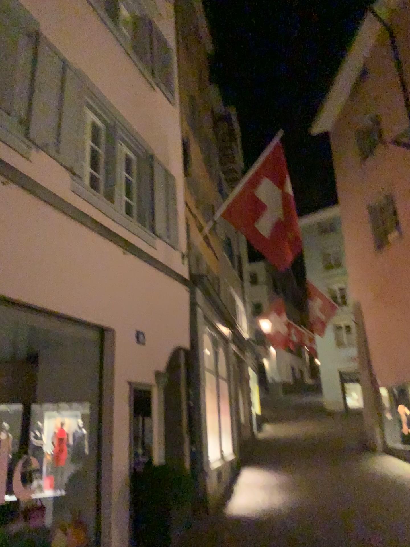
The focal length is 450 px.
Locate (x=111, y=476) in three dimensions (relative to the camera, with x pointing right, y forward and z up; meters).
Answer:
(-0.92, 4.47, -2.05)

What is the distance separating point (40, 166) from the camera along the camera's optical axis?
13.7ft

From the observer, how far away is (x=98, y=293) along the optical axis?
475 centimetres

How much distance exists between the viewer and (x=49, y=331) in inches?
168

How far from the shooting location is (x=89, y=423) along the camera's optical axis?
4.70 m

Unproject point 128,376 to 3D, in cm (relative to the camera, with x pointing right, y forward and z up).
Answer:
(-82, 493, -118)

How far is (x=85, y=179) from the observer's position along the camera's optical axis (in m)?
4.84

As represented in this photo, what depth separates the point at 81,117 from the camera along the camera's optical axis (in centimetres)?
489

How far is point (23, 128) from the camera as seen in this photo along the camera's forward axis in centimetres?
407

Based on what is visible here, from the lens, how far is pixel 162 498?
4.54 metres

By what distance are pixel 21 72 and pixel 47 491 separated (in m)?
3.75

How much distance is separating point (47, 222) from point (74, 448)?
2240 millimetres

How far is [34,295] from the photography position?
12.7ft

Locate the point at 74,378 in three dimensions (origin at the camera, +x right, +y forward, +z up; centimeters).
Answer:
(-132, 464, -113)
